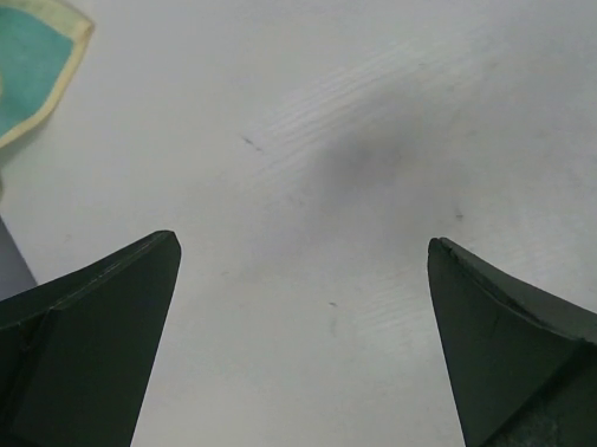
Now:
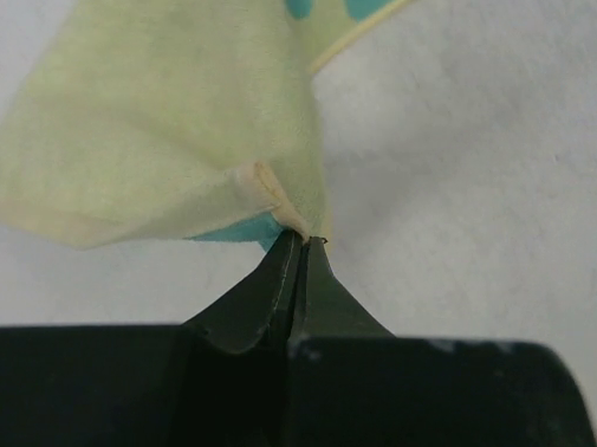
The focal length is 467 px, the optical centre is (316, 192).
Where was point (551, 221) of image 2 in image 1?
out of view
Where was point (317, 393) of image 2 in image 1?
on the gripper
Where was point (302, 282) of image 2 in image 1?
on the gripper
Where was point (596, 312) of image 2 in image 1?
out of view
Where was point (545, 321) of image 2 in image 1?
out of view
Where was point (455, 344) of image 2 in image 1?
on the gripper
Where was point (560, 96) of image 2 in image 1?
out of view
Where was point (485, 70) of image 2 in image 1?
out of view
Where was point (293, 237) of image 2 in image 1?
on the gripper
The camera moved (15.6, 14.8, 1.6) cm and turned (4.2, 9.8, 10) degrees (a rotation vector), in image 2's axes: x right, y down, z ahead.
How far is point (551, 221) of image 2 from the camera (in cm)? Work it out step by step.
In image 1: out of view, so can't triangulate
Estimated depth: about 28.7 cm
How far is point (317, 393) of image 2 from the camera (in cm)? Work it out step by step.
In image 1: it moves with the camera, so can't triangulate
Estimated depth: about 3.0 cm
